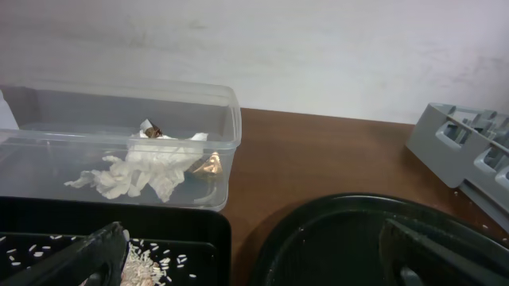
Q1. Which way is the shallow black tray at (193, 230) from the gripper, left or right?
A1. left

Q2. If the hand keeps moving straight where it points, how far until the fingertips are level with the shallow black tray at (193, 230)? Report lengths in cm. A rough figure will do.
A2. 14

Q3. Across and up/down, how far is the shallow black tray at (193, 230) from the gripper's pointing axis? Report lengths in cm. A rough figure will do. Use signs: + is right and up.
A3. (-7, -13)

